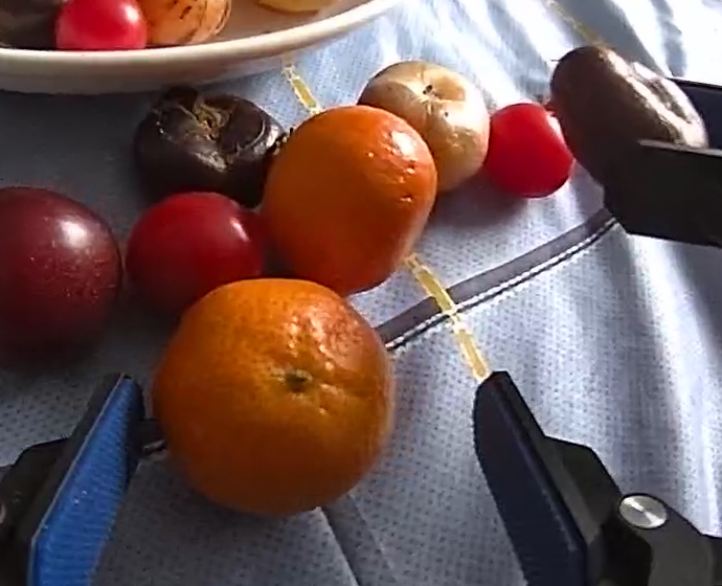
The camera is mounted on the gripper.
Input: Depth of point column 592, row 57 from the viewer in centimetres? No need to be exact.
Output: about 12 centimeters
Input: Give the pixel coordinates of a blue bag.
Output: The camera can't see the blue bag from here.
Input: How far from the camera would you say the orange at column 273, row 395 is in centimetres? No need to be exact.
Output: about 11 centimeters
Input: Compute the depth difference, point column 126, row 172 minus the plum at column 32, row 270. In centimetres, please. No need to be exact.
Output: about 5 centimeters
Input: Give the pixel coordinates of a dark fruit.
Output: column 618, row 112
